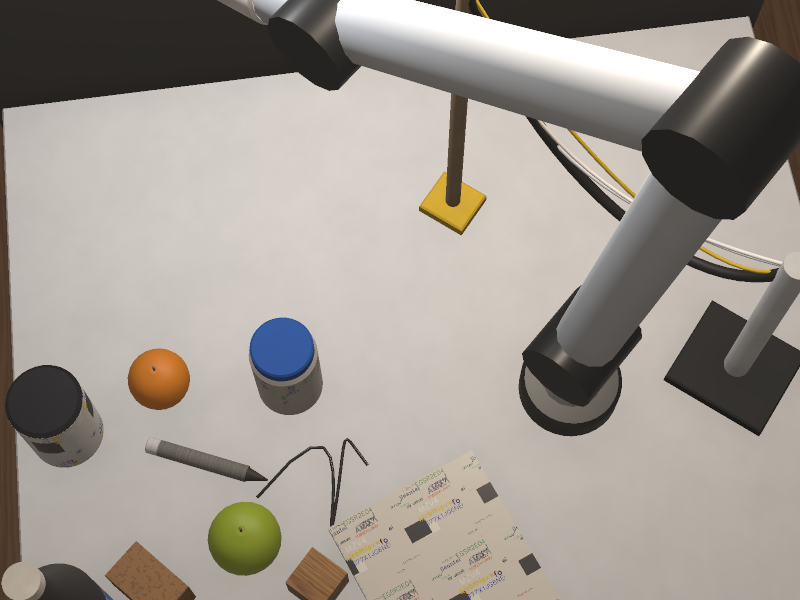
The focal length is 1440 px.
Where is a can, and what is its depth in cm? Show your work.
Pixel: (54, 416)
Endpoints: (24, 439), (85, 393)
Span in the image = sqrt((85 - 24)**2 + (439 - 393)**2) = 76 px
Physical span ~ 7.1 cm
Distance from the camera = focal length * physical span / span in the image = 1440 * 7.1 / 76 = 134.5 cm
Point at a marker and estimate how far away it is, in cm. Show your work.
Pixel: (202, 460)
Endpoints: (146, 444), (267, 480)
Span in the image = sqrt((267 - 146)**2 + (480 - 444)**2) = 126 px
Physical span ~ 12.9 cm
Distance from the camera = focal length * physical span / span in the image = 1440 * 12.9 / 126 = 147.4 cm
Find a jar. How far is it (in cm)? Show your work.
Pixel: (286, 366)
Endpoints: (254, 375), (318, 356)
Span in the image = sqrt((318 - 254)**2 + (375 - 356)**2) = 67 px
Physical span ~ 6.5 cm
Distance from the camera = focal length * physical span / span in the image = 1440 * 6.5 / 67 = 139.7 cm
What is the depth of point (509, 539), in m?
1.419
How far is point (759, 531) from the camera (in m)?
1.431
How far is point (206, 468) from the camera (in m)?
1.446
